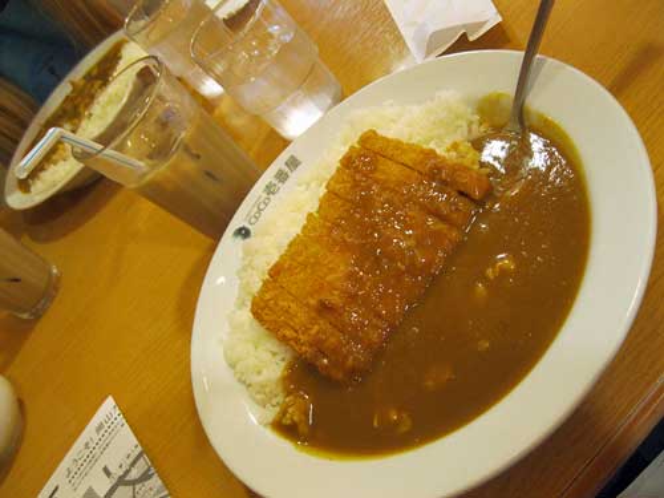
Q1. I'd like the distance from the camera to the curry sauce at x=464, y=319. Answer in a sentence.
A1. Seen from the camera, the curry sauce at x=464, y=319 lies at a depth of 17.1 inches.

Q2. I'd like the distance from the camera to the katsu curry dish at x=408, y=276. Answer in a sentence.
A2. Seen from the camera, the katsu curry dish at x=408, y=276 lies at a depth of 17.7 inches.

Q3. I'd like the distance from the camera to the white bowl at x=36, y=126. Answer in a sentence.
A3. Seen from the camera, the white bowl at x=36, y=126 lies at a depth of 27.2 inches.

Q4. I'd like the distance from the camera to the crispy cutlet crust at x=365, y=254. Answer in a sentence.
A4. Seen from the camera, the crispy cutlet crust at x=365, y=254 lies at a depth of 18.3 inches.

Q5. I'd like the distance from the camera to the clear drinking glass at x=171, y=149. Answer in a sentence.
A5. Seen from the camera, the clear drinking glass at x=171, y=149 lies at a depth of 20.2 inches.

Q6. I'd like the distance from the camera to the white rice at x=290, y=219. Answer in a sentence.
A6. Seen from the camera, the white rice at x=290, y=219 lies at a depth of 20.3 inches.

